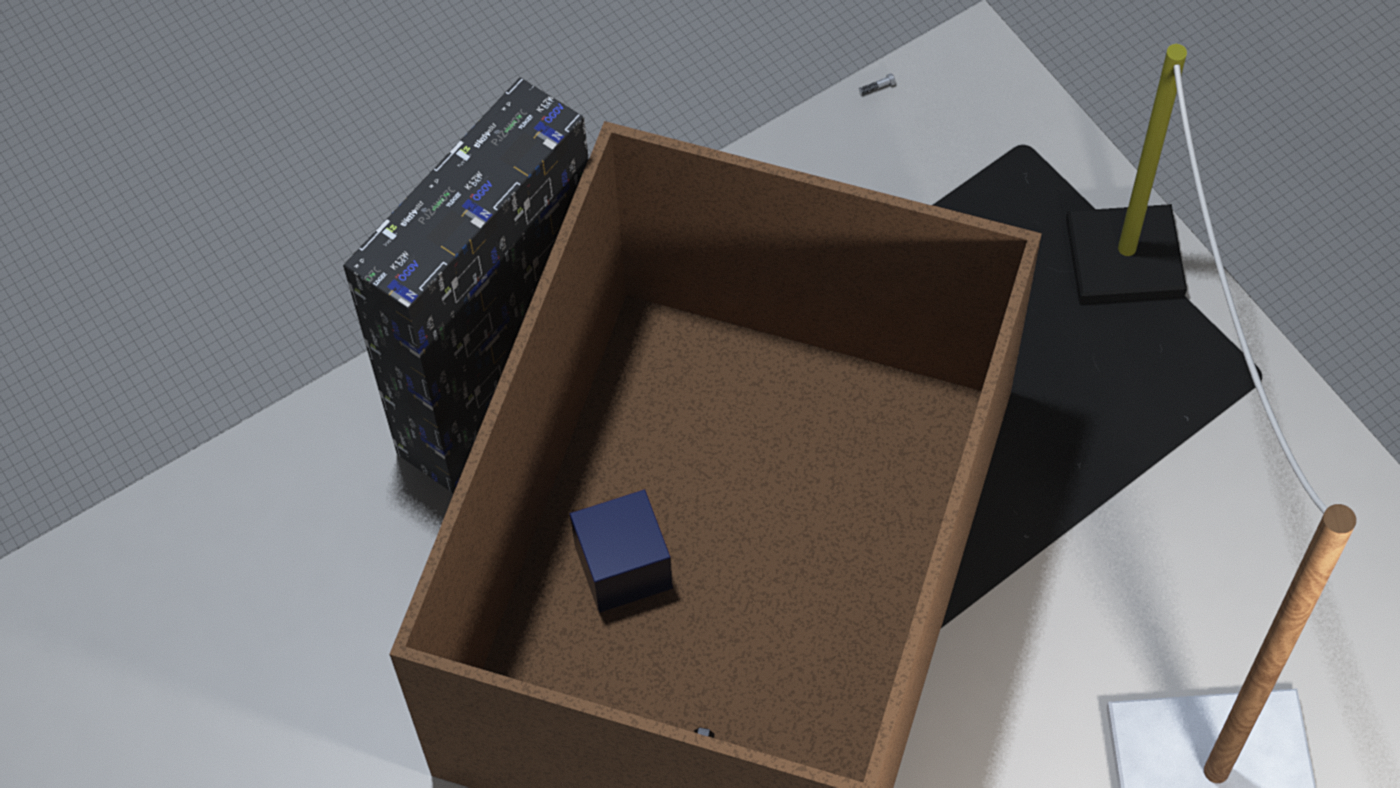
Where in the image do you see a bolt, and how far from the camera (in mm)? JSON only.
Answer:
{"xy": [878, 84], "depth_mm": 1941}

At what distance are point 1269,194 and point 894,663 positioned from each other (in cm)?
128.3

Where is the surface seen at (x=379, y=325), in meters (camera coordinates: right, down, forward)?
(-0.207, -0.044, 1.614)

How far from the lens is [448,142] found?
113.35 inches

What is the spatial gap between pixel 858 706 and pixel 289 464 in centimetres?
44.6

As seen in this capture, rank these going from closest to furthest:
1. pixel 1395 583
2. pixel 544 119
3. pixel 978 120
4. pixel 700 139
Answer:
1. pixel 544 119
2. pixel 1395 583
3. pixel 978 120
4. pixel 700 139

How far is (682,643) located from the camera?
1.73 metres

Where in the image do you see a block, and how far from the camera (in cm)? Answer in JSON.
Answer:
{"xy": [622, 550], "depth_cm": 170.5}

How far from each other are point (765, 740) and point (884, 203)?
372mm

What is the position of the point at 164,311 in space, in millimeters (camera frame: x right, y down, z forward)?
(-595, -92, 2782)

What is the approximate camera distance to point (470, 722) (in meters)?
1.56

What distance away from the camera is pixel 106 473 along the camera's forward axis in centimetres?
268.9

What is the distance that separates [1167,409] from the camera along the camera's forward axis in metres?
1.81

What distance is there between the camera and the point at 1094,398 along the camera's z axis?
1.82 m

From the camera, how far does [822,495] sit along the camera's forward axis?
5.845 ft

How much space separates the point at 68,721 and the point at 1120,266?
82.0cm

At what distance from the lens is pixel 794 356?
72.22 inches

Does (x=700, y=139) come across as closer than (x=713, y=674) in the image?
No

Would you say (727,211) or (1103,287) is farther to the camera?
(1103,287)
